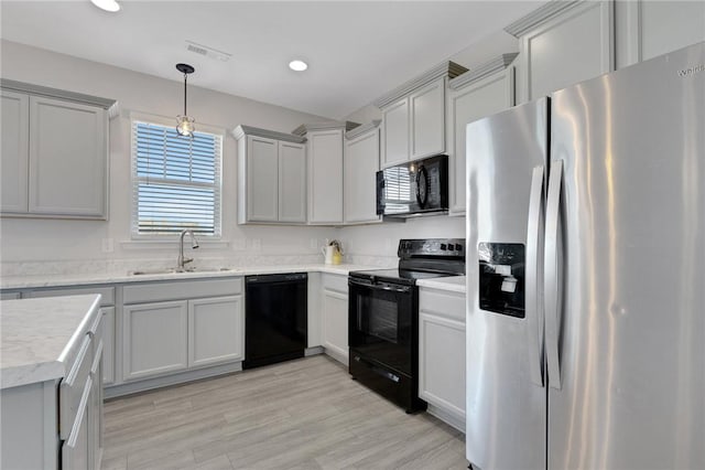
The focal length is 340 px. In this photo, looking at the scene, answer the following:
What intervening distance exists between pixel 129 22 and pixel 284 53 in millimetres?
1157

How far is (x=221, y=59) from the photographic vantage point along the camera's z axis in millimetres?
3047

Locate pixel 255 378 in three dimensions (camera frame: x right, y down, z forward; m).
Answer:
(-0.87, 1.28, 3.05)

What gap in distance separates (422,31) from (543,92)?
1.18 meters

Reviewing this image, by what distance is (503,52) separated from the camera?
2.69m

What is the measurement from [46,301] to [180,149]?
2.52 metres

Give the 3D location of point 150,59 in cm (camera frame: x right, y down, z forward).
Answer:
(-180, -157, 306)

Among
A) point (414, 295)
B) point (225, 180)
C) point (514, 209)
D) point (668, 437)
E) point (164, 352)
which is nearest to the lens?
point (668, 437)

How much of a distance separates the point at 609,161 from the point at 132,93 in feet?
12.5

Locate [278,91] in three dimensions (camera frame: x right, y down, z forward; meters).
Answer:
(-0.81, -1.56, 3.71)

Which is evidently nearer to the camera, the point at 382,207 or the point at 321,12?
the point at 321,12

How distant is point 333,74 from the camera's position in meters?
3.35

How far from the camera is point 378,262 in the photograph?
12.4ft

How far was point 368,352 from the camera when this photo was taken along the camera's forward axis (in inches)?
111

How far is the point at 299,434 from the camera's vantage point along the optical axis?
7.18 feet

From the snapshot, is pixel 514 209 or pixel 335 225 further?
pixel 335 225

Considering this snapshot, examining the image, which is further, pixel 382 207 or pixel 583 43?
pixel 382 207

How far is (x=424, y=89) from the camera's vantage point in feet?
9.26

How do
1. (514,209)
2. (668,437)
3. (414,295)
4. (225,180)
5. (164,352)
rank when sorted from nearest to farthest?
(668,437) → (514,209) → (414,295) → (164,352) → (225,180)

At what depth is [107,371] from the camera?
2.58 meters

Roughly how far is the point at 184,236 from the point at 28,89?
5.26 ft

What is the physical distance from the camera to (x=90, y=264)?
3025 millimetres

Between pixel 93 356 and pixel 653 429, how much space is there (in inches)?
78.8
